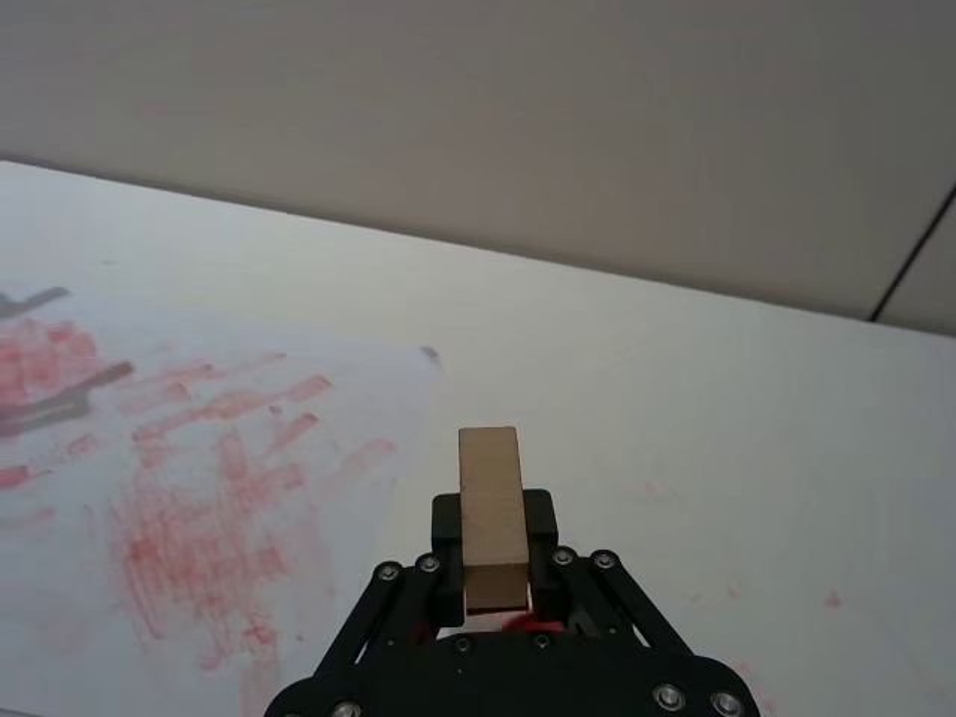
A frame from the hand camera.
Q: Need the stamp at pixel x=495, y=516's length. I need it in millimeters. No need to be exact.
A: 51 mm
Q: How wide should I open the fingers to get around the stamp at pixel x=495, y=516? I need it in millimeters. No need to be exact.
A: 18 mm
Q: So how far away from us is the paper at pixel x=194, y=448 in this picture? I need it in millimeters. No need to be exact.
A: 284 mm
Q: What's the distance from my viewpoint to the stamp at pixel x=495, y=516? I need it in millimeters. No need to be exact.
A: 159 mm
